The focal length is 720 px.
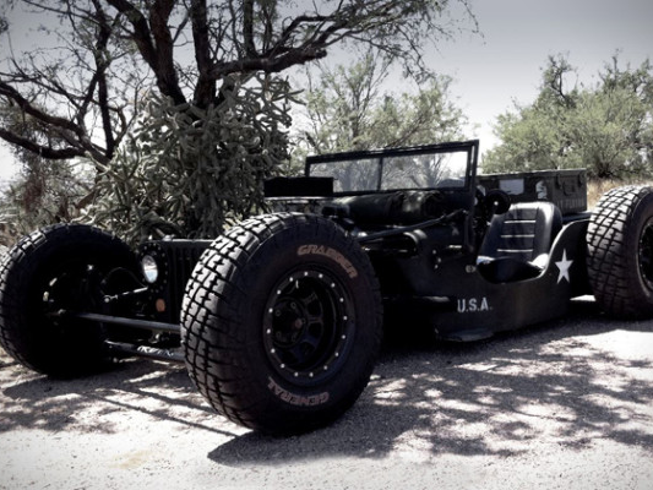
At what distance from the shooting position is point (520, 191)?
20.7 feet

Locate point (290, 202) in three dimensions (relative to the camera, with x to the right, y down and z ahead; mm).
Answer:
(-255, -304, 5154)

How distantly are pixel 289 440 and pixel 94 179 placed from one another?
6100 mm

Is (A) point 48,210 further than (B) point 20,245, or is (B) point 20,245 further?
(A) point 48,210

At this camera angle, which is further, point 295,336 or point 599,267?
point 599,267

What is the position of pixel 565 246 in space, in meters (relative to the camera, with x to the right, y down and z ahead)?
(1.89, 0.01, 5.63)

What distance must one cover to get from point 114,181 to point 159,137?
0.66m

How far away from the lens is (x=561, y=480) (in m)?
2.70

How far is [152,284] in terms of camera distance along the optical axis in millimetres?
4265

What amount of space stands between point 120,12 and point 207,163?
8.01 feet

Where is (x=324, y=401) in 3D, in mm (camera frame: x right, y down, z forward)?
(-11, 731, 3352)

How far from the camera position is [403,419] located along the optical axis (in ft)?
11.5

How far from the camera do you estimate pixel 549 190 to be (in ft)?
20.6

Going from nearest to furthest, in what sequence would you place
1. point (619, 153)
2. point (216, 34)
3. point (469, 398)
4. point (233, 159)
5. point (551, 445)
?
point (551, 445) → point (469, 398) → point (233, 159) → point (216, 34) → point (619, 153)

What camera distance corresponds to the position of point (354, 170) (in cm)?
587

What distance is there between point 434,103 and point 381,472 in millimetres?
16314

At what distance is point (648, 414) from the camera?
11.3 ft

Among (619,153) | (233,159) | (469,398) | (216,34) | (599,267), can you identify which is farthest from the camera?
(619,153)

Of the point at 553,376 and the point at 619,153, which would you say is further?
the point at 619,153

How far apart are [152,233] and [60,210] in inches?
99.5

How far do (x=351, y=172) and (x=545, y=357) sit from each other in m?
2.18

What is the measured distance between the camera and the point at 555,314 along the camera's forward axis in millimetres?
5621

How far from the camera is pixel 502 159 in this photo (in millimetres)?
28363
